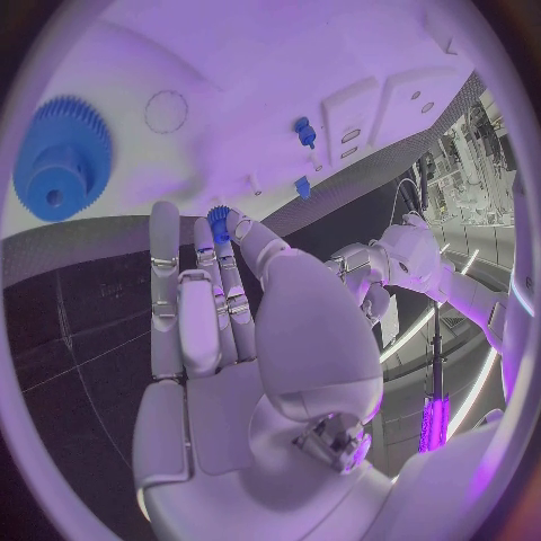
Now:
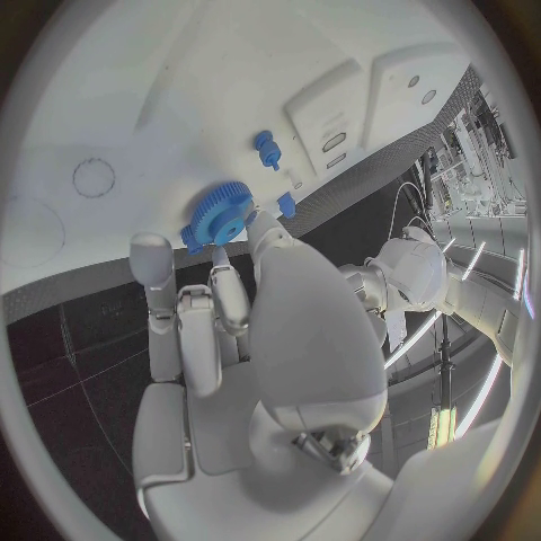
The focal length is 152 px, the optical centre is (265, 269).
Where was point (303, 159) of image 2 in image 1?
[324, 147]
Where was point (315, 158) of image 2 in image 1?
[334, 147]
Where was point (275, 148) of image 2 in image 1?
[312, 131]
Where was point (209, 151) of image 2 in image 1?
[263, 123]
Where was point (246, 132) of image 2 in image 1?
[291, 115]
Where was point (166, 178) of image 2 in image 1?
[224, 136]
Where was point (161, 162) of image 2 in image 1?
[227, 120]
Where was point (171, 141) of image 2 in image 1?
[242, 104]
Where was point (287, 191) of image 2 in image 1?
[305, 174]
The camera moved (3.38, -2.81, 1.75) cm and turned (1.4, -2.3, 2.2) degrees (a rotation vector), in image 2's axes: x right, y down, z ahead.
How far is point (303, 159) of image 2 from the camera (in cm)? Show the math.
In image 1: (324, 147)
Lens distortion: too large to triangulate
Depth by eye ≈ 13.5 cm
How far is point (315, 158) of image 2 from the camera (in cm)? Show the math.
In image 1: (334, 147)
Lens distortion: too large to triangulate
Depth by eye ≈ 12.5 cm
